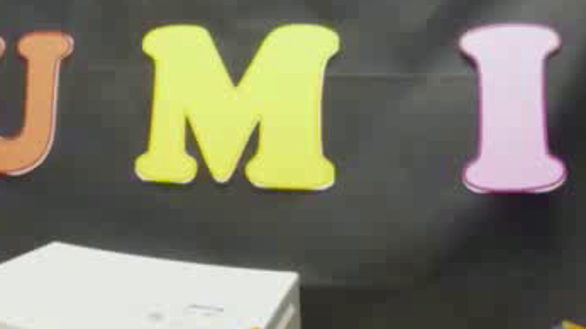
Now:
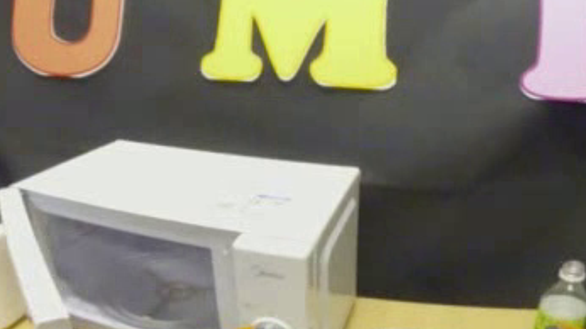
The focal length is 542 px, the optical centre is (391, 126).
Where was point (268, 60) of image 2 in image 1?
[203, 161]
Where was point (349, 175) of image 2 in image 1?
[287, 280]
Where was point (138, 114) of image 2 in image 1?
[73, 215]
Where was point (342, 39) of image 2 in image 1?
[277, 139]
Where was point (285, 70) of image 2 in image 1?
[220, 171]
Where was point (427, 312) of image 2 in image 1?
out of view
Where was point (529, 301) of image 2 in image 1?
out of view
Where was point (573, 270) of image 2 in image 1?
out of view
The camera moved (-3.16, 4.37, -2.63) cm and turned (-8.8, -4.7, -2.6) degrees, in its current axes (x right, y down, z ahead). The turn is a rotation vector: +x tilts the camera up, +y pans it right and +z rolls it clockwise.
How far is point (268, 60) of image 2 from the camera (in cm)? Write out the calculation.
In image 1: (203, 161)
Lens distortion: too large to triangulate
Depth: about 95.0 cm
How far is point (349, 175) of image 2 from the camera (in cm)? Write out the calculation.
In image 1: (287, 280)
Lens distortion: too large to triangulate
Depth: about 79.2 cm
